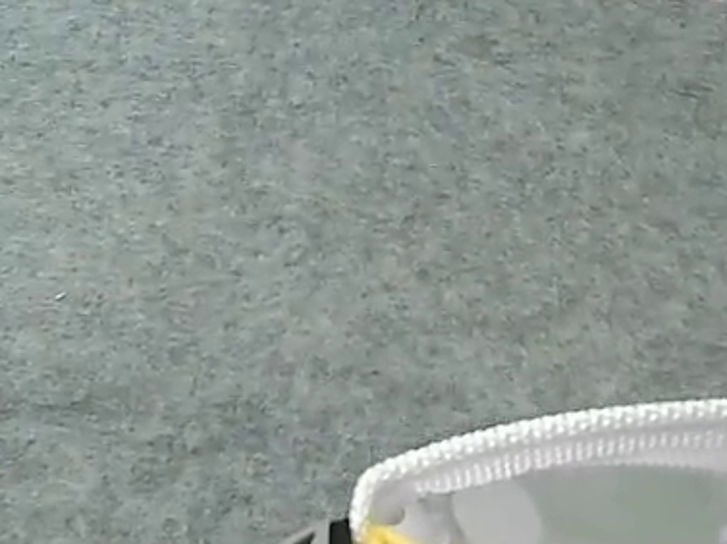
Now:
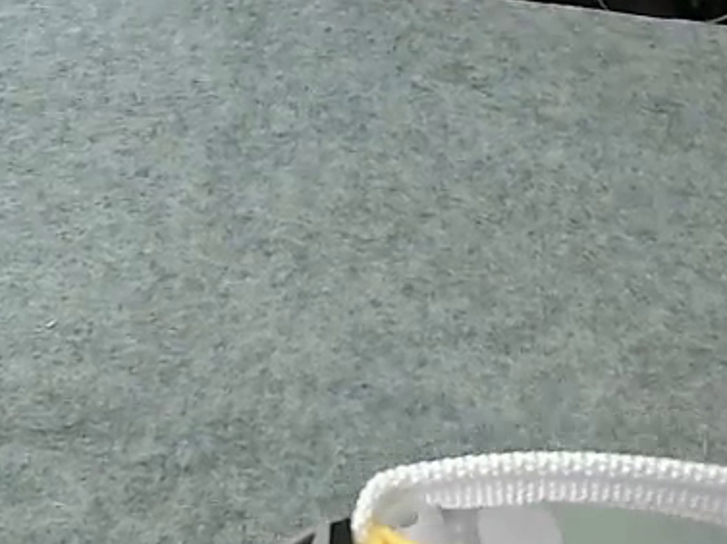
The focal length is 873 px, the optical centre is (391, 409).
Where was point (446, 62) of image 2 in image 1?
[470, 35]
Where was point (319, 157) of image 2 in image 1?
[336, 131]
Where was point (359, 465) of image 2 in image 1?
[368, 454]
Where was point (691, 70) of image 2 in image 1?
[723, 53]
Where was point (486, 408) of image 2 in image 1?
[498, 400]
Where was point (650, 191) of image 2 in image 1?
[675, 180]
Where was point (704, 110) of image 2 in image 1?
out of view
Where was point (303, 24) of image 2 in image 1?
out of view
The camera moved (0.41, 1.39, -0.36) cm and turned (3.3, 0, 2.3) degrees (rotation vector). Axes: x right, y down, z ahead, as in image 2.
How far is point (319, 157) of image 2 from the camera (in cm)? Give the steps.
Match in image 1: (336, 131)
Lens distortion: small
With the camera's turn undone = (336, 131) rotated by (-3.3, 0, -2.3) degrees = (327, 188)
Disparity in y = 188 - 157 = 31 px
Pixels from centre = 188 - 409 = -221 px
Depth = (focal length * move down - pixels from centre * move ahead) / disparity = (873 * 1.39 - (-221) * (-0.36)) / 31 = (1213.47 - 79.56) / 31 = 1133.91 / 31 = 36.6 cm
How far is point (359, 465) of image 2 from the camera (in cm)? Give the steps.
Match in image 1: (368, 454)
Lens distortion: small
With the camera's turn undone = (368, 454) rotated by (-3.3, 0, -2.3) degrees = (371, 506)
Disparity in y = 506 - 465 = 41 px
Pixels from centre = 506 - 409 = 97 px
Depth = (focal length * move down - pixels from centre * move ahead) / disparity = (873 * 1.39 - 97 * (-0.36)) / 41 = (1213.47 - (-34.92)) / 41 = 1248.39 / 41 = 30.4 cm
